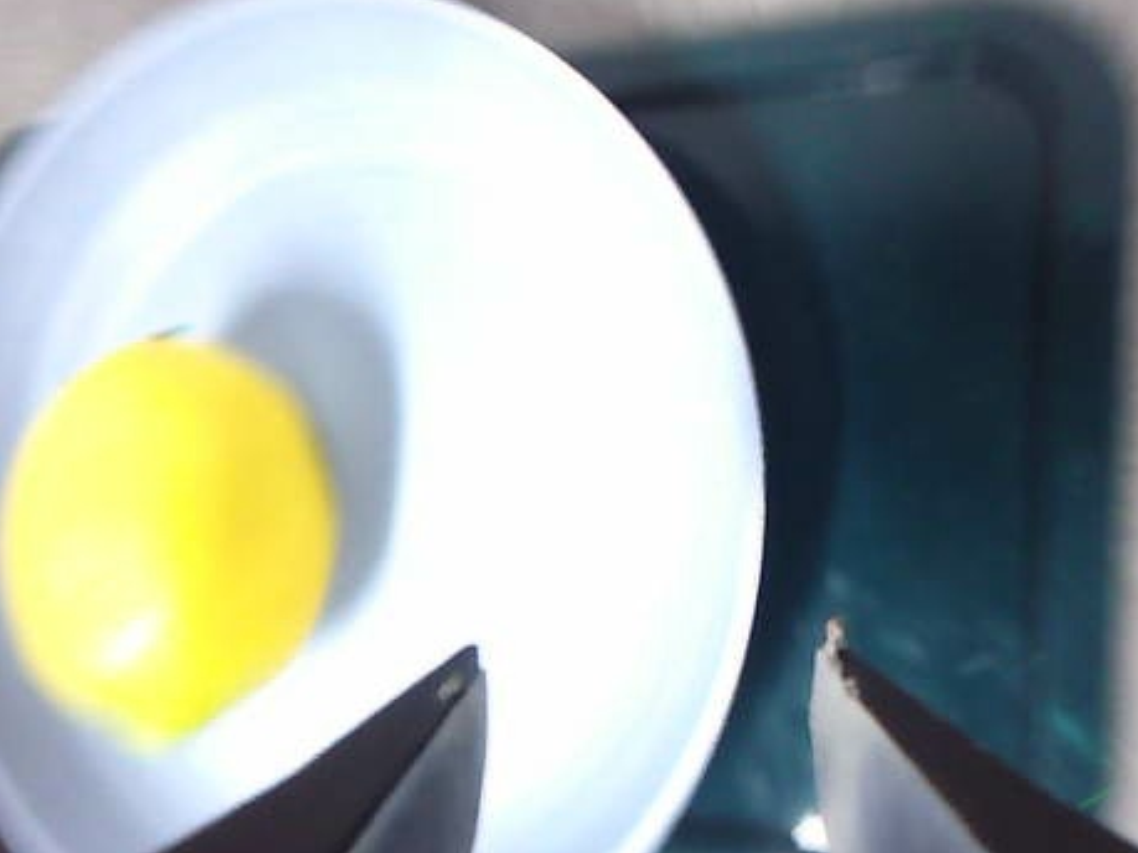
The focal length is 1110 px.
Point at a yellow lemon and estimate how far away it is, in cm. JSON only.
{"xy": [164, 539], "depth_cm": 19.3}
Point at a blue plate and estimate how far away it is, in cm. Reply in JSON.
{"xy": [561, 363], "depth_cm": 21.6}
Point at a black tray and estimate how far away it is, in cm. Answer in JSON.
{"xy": [955, 363], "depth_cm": 19.8}
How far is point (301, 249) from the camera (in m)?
0.236
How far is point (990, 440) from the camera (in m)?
0.196
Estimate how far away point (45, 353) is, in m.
0.249
